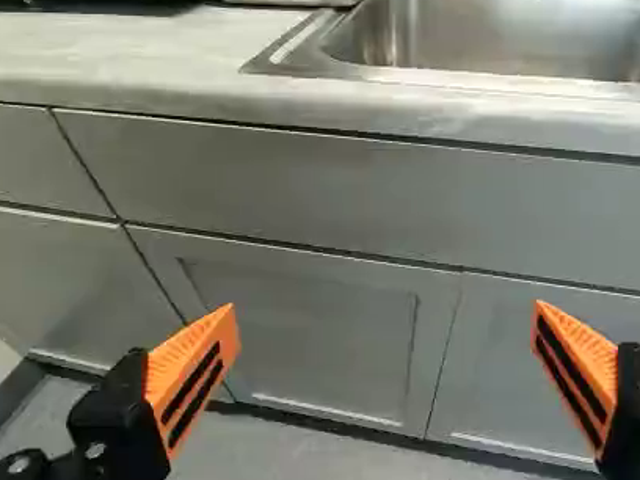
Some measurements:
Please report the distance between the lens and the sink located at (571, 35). The camera is 0.579m from the sink located at (571, 35).
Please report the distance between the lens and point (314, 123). The camera is 0.337m from point (314, 123).
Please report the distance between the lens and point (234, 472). The camera is 0.884m from point (234, 472).
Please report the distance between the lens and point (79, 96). The camera is 0.409m from point (79, 96).
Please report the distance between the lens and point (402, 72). The camera is 0.331m from point (402, 72).
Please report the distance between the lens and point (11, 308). The camera is 0.904m from point (11, 308).
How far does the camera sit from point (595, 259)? Approximately 0.344m.
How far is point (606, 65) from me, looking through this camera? Around 0.584m.
